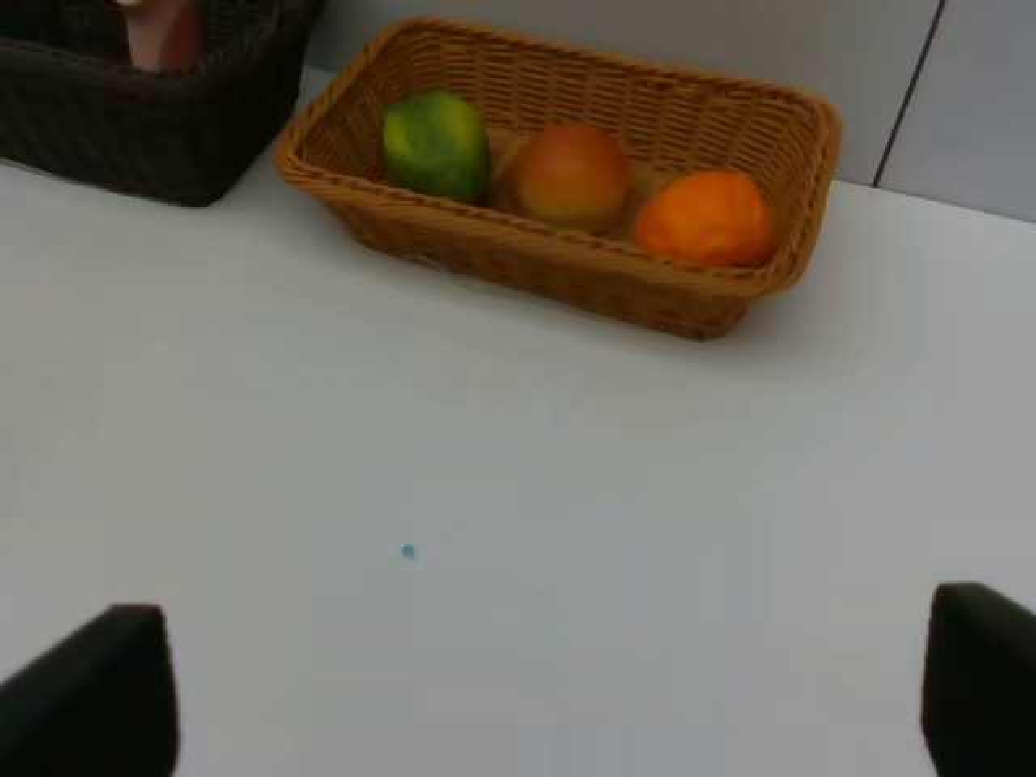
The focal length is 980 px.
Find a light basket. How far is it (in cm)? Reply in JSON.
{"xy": [567, 258], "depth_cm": 49.1}
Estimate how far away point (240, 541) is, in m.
0.43
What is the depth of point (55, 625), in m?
0.40
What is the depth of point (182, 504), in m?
0.45
